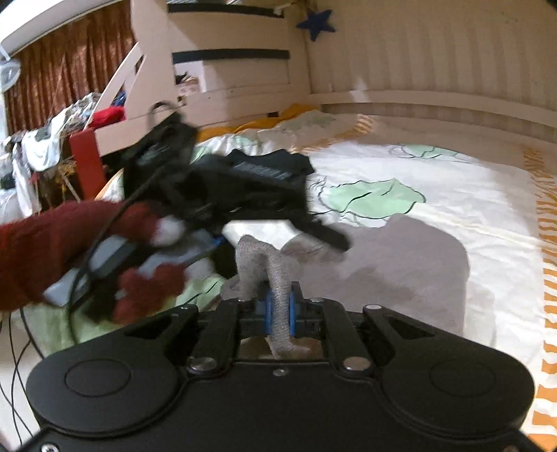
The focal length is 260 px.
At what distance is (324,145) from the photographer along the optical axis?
0.990 meters

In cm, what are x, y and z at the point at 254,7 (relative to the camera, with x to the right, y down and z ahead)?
(-14.5, -119.9, 101.9)

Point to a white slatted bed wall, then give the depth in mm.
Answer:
(434, 52), 842 mm

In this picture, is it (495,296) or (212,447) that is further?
(495,296)

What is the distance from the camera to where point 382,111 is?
1.167 m

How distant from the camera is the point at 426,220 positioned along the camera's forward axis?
418 millimetres

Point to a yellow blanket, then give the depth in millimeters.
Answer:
(264, 121), 1224 millimeters

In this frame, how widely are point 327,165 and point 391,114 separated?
2.231 feet

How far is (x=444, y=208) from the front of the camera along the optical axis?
0.448 m

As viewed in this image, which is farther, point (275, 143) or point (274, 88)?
point (274, 88)

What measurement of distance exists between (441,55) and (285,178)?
49.33 inches

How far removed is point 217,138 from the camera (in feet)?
3.142

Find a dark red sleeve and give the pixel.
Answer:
[41,243]

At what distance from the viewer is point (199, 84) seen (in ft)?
3.517

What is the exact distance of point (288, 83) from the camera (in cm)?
132.7

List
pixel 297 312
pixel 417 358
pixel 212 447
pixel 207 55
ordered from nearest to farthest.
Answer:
pixel 212 447
pixel 417 358
pixel 297 312
pixel 207 55

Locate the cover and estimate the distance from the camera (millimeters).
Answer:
(452,181), 550 millimeters

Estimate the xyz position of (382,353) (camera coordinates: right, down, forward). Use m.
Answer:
(0.030, 0.037, 0.067)

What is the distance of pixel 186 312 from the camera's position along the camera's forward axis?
3.29 inches

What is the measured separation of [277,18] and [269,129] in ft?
2.424

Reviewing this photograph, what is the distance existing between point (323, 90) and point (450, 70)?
2.482 feet

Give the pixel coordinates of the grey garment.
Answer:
[400,261]
